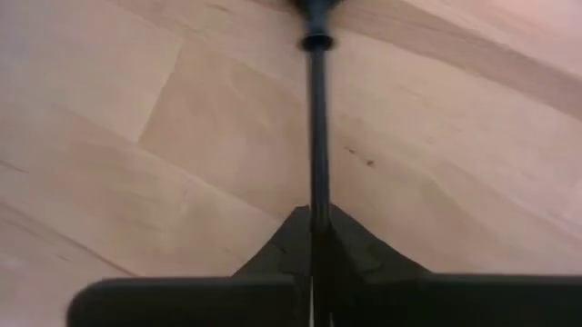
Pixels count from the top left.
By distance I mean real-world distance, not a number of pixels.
measured distance the point at 255,256 to the point at 275,200:
42mm
3D distance between the point at 575,99 and the point at 224,310:
127mm
distance camera to the point at 224,310:
35mm
